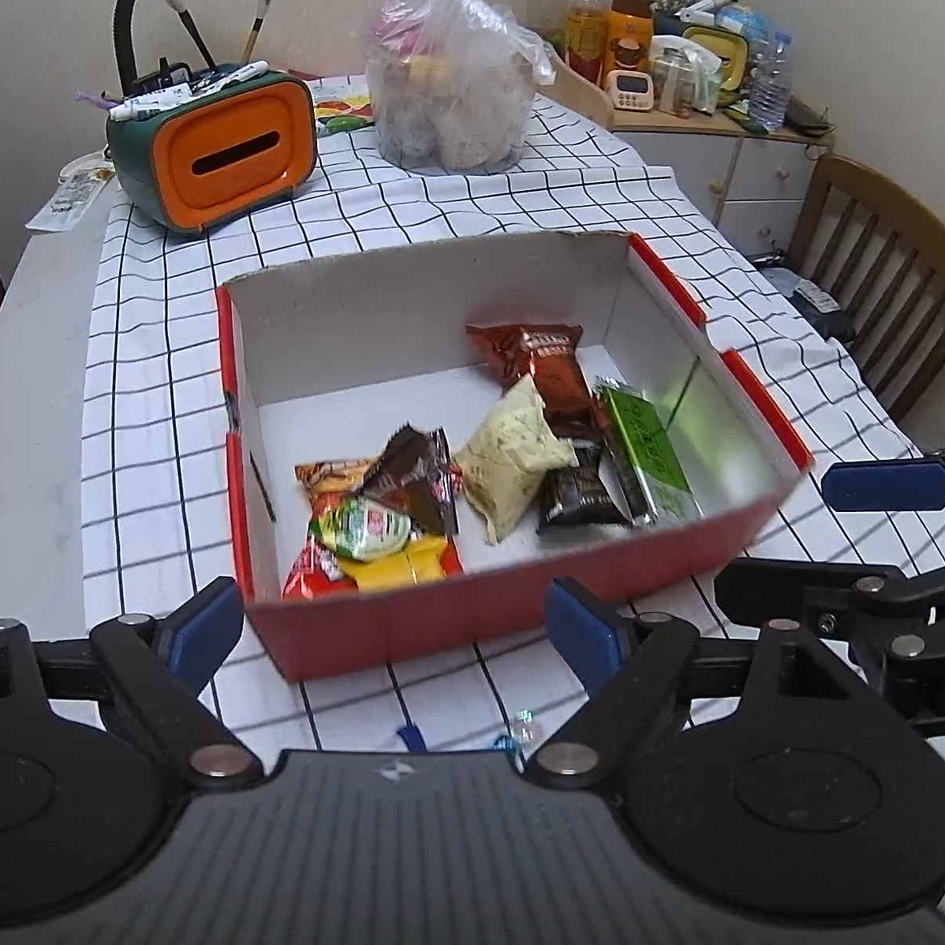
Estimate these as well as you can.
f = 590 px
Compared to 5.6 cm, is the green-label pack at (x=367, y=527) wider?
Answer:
No
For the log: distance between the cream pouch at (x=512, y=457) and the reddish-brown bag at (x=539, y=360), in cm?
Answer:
8.0 cm
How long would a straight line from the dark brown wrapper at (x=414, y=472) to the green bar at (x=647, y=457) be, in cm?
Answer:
15.3 cm
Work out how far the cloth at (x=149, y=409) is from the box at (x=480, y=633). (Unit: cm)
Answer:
28.5 cm
